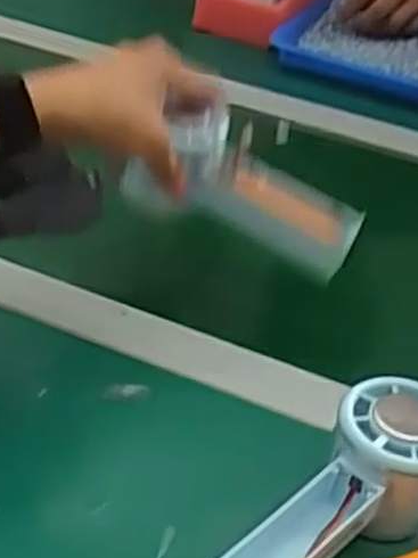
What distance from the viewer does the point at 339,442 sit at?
38.9 centimetres

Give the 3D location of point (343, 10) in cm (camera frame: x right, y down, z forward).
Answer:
(13.7, -27.5, 91.7)

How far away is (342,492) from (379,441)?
34 mm

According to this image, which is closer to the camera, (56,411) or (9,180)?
(9,180)

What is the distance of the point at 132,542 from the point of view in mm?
385

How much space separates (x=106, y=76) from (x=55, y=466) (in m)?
0.210

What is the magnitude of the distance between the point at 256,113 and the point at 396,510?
46.1 centimetres

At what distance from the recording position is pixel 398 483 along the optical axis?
0.398m

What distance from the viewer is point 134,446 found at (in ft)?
1.416

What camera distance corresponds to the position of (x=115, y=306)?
51.9cm

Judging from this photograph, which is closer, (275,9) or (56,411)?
(56,411)

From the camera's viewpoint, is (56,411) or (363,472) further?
(56,411)

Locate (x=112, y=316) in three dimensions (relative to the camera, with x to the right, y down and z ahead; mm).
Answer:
(-60, 23, 517)

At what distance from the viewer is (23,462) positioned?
0.416m

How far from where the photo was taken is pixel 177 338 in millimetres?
509

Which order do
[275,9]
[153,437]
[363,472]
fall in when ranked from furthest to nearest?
1. [275,9]
2. [153,437]
3. [363,472]

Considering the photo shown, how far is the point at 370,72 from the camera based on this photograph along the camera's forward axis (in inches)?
32.15

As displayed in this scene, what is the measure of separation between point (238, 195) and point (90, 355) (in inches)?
5.07

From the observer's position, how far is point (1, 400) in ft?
1.462

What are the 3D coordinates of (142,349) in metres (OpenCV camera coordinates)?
(-0.040, 0.043, 0.509)

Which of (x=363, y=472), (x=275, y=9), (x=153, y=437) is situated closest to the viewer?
(x=363, y=472)

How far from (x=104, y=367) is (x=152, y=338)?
0.146ft

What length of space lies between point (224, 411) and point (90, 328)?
0.107m
